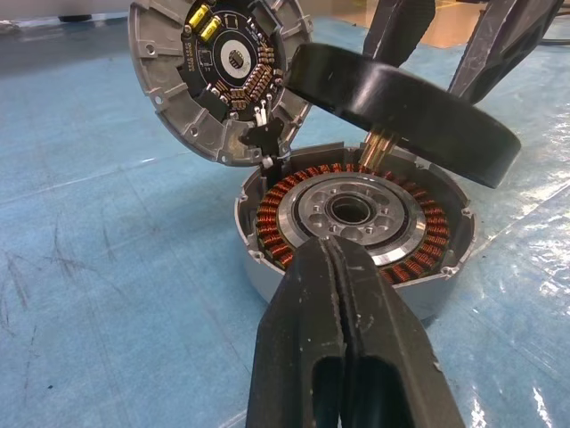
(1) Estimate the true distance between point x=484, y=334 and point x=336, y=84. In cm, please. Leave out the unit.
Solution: 10.9
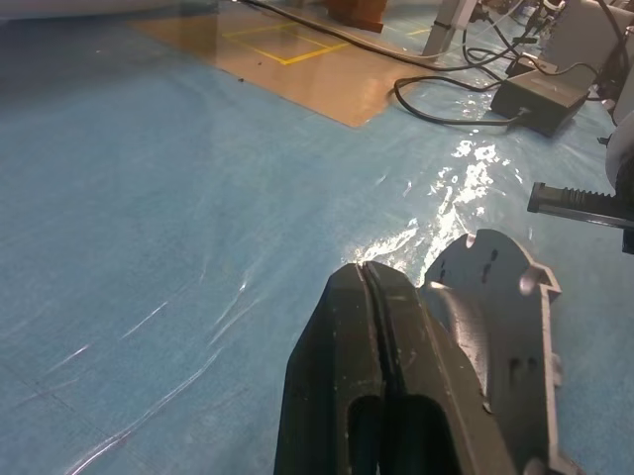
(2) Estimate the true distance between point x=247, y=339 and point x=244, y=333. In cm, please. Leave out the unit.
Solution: 0.4
